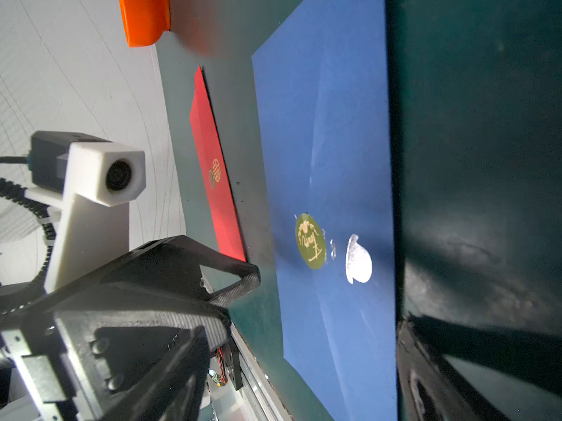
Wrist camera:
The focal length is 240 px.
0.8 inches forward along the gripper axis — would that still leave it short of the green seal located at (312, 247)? Yes.
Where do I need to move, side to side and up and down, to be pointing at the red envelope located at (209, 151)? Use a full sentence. Aiming the tool tip at the red envelope located at (209, 151) without moving forward requires 4.3 inches to the left and 0.6 inches up.
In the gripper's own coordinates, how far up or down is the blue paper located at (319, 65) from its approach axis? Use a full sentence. In the eye-in-hand camera, the up/down gap between the gripper's aim and the blue paper located at (319, 65) is 3.7 inches up.
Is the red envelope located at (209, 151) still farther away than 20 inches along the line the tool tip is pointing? No.
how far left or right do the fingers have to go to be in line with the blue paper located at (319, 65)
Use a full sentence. With respect to the gripper tips, the lateral displacement of the blue paper located at (319, 65) is 0.3 inches to the right.
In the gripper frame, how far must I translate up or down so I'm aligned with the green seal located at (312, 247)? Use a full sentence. According to the wrist camera, the green seal located at (312, 247) sits relative to the claw's center line at 0.3 inches up.
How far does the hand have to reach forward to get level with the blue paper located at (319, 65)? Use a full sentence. In the gripper's forward direction, the gap from the tips to the blue paper located at (319, 65) measures 2.5 inches.
